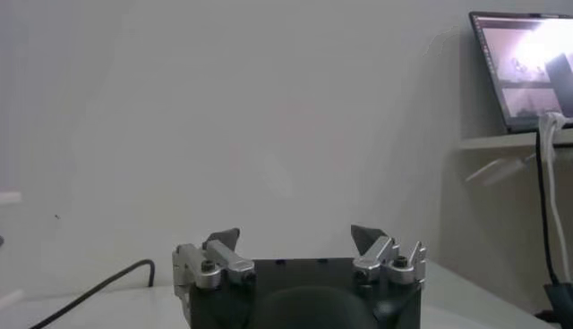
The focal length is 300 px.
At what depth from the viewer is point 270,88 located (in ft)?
1.72

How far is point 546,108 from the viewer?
502 millimetres

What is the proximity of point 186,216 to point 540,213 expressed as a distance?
2.283 ft

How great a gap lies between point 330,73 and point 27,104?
1.634 ft

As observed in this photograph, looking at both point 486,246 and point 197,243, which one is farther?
point 486,246

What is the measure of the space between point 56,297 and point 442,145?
723mm

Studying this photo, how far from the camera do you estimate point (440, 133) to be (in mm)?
573

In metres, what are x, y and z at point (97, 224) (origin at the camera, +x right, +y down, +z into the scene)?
(-0.316, 0.091, 0.481)

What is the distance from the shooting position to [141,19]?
1.590 feet

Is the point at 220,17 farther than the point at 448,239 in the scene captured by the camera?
No

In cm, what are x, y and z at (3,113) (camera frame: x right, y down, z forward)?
(-43.9, -8.7, 45.0)

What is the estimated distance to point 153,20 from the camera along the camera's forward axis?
0.49 m

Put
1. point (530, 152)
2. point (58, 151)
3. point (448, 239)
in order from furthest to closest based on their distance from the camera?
point (448, 239) → point (58, 151) → point (530, 152)

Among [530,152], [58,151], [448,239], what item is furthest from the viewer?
[448,239]

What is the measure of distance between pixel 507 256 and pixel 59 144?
84.6 cm

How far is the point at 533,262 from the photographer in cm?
59.6

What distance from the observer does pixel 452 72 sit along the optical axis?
1.894ft

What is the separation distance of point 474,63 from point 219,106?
508 millimetres

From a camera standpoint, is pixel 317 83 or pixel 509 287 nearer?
pixel 317 83

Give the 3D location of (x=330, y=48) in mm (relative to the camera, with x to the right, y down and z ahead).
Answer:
(77, -222, 540)

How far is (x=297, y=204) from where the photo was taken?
0.53m

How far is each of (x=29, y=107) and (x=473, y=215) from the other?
0.81 meters

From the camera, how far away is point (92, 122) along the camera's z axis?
1.559 ft
